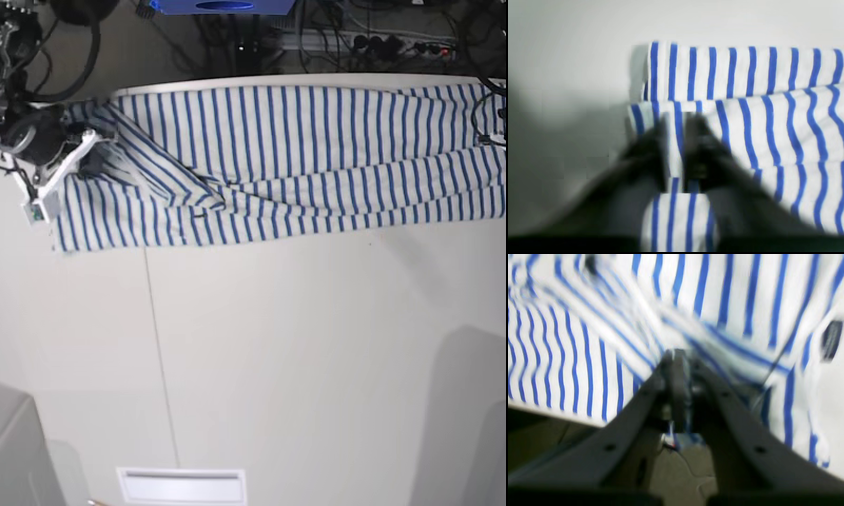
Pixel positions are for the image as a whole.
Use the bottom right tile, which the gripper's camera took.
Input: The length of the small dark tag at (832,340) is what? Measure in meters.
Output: 0.030 m
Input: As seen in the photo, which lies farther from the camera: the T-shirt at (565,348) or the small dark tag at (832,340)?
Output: the T-shirt
